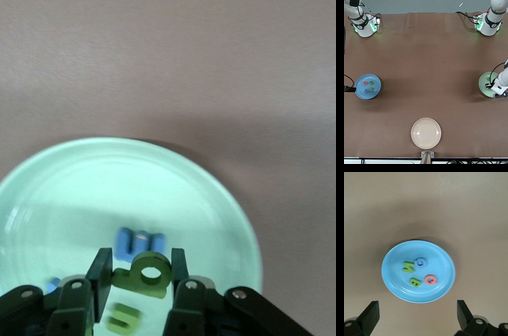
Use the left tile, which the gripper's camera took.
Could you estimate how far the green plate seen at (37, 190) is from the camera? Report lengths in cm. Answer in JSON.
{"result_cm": 19}
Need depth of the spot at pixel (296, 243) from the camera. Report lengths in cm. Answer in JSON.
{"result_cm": 21}
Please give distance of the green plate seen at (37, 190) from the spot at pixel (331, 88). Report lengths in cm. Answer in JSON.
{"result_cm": 21}
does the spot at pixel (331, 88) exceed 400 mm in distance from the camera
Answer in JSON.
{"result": false}
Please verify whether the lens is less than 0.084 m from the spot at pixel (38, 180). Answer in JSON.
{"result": false}
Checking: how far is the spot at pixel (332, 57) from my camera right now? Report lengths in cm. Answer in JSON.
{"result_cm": 18}
